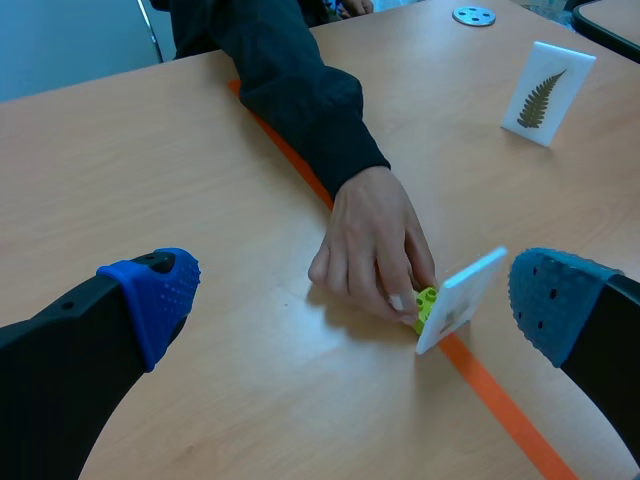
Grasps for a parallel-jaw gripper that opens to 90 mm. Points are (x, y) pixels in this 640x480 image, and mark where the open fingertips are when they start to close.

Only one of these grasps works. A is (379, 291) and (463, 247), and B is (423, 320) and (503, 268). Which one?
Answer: B

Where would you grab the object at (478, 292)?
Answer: [[447, 276], [478, 307]]

